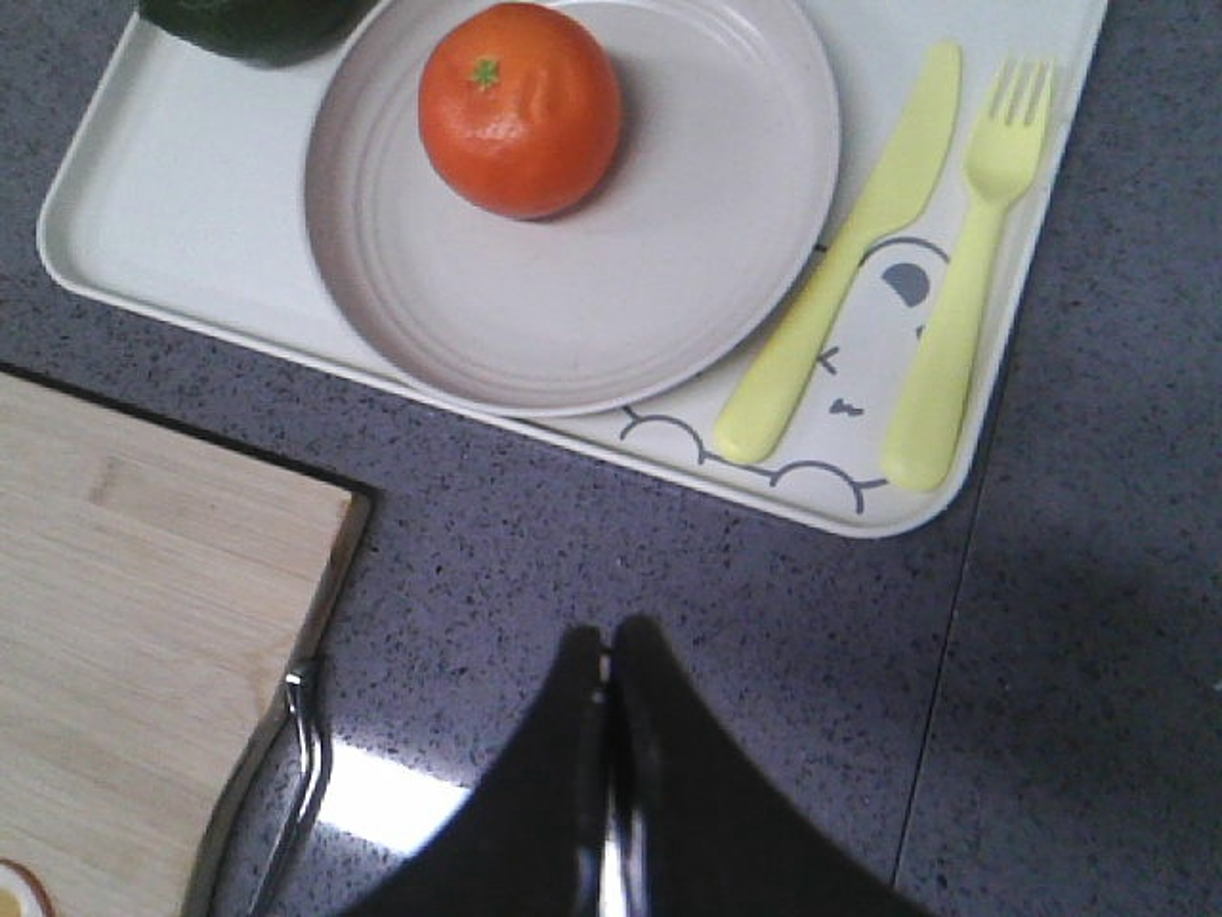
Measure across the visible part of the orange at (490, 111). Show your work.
Actual size ≈ 7.0 cm
Edges: (419, 111), (621, 111)
Size in pixels = 621 - 419 = 202 px
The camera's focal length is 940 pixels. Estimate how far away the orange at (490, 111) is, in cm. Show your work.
Depth = focal length × actual size / size in pixels = 940 × 7.0 / 202 = 32.6 cm
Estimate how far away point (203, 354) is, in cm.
37.8
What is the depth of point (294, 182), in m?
0.388
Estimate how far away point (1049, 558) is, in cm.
30.4
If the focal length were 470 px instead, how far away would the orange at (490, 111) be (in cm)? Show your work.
Depth = focal length × actual size / size in pixels = 470 × 7.0 / 202 = 16.3 cm
